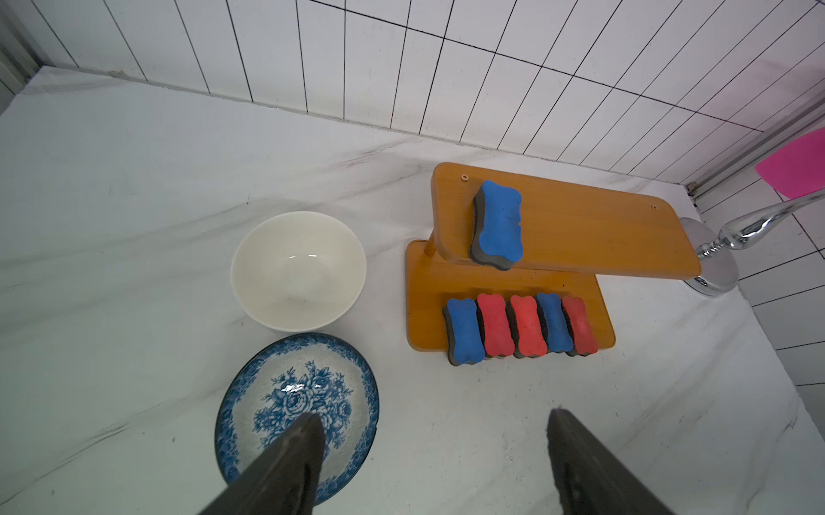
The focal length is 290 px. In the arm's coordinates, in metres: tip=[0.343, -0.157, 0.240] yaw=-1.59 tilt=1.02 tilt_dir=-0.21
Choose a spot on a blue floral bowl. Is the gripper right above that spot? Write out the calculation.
Blue floral bowl: pixel (307, 372)
Where the gripper would land: (364, 430)
Gap right in the picture: about -0.055 m
Gap up in the picture: about 0.045 m
Picture right, in the arm's axes = (cos(yaw), sin(yaw)) = (cos(-1.59), sin(-1.59)) = (-0.019, -1.000)
Picture up, in the arm's axes = (-sin(yaw), cos(yaw)) = (1.000, -0.019)
Move = gap right * picture right + gap up * picture up = -0.055 * (-0.019, -1.000) + 0.045 * (1.000, -0.019) = (0.046, 0.054) m
New position = tip + move = (0.343, -0.157) + (0.046, 0.054) = (0.389, -0.103) m
Distance to move = sqrt(0.046^2 + 0.054^2) = 0.071 m
Lined up (within 0.02 m)? 0.071 >= 0.02, so no
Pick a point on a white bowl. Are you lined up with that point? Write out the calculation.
White bowl: pixel (299, 262)
Where the gripper would land: (364, 430)
Gap right in the picture: about -0.085 m
Gap up in the picture: about 0.156 m
Picture right, in the arm's axes = (cos(yaw), sin(yaw)) = (cos(-1.59), sin(-1.59)) = (-0.019, -1.000)
Picture up, in the arm's axes = (-sin(yaw), cos(yaw)) = (1.000, -0.019)
Move = gap right * picture right + gap up * picture up = -0.085 * (-0.019, -1.000) + 0.156 * (1.000, -0.019) = (0.158, 0.082) m
New position = tip + move = (0.343, -0.157) + (0.158, 0.082) = (0.501, -0.075) m
Distance to move = sqrt(0.158^2 + 0.082^2) = 0.178 m
Lined up (within 0.02 m)? 0.178 >= 0.02, so no
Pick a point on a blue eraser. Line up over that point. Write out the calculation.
Blue eraser: pixel (551, 315)
Where the gripper would land: (364, 430)
Gap right in the picture: about 0.217 m
Gap up in the picture: about 0.117 m
Picture right, in the arm's axes = (cos(yaw), sin(yaw)) = (cos(-1.59), sin(-1.59)) = (-0.019, -1.000)
Picture up, in the arm's axes = (-sin(yaw), cos(yaw)) = (1.000, -0.019)
Move = gap right * picture right + gap up * picture up = 0.217 * (-0.019, -1.000) + 0.117 * (1.000, -0.019) = (0.113, -0.219) m
New position = tip + move = (0.343, -0.157) + (0.113, -0.219) = (0.456, -0.376) m
Distance to move = sqrt(0.113^2 + (-0.219)^2) = 0.246 m
Lined up to begin with (within 0.02 m)? 0.246 >= 0.02, so no
